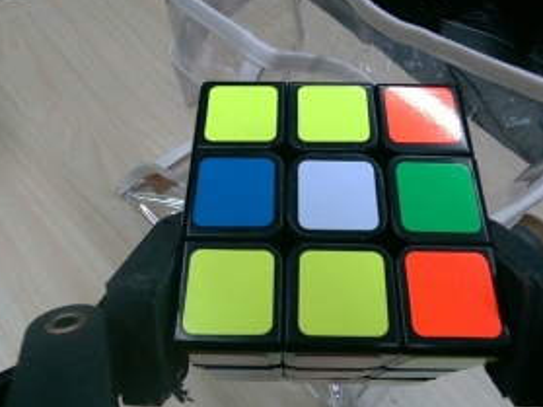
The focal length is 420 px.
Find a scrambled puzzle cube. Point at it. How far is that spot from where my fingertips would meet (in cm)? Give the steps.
Where the fingertips would meet: pixel (320, 234), depth ~ 11.2 cm
Scrambled puzzle cube: pixel (341, 219), depth ~ 7.3 cm
Ahead = object depth - fingertip depth = 7.3 - 11.2 = -3.9 cm
Right of the fingertips ~ 0.1 cm
Down from the fingertips ~ -0.5 cm
Total distance = sqrt(ahead**2 + right**2 + down**2) = sqrt((-3.9)**2 + 0.1**2 + (-0.5)**2) = 3.9 cm
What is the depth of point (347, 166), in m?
0.08
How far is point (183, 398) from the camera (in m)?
0.26
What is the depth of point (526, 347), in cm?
6.5
